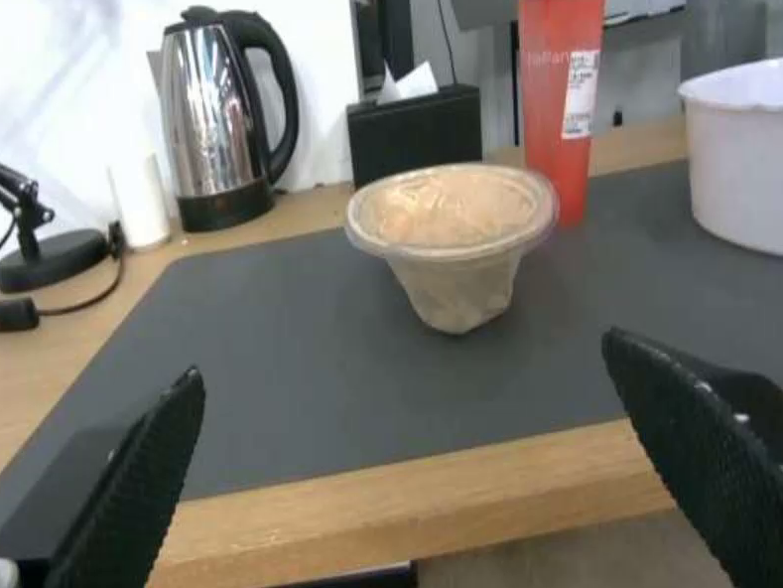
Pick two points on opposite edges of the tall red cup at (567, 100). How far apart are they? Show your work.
True size: about 6.7 cm
Edge pixels: (521, 96), (594, 103)
Size in pixels = sqrt((594 - 521)^2 + (103 - 96)^2) = 73 px
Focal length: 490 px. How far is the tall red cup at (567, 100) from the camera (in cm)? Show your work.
Depth = focal length * true size / size in pixels = 490 * 6.7 / 73 = 45.0 cm
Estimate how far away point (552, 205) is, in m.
0.334
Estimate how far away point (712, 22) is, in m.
0.959
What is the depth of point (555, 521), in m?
0.239
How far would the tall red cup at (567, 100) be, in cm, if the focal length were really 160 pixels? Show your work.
Depth = focal length * true size / size in pixels = 160 * 6.7 / 73 = 14.7 cm
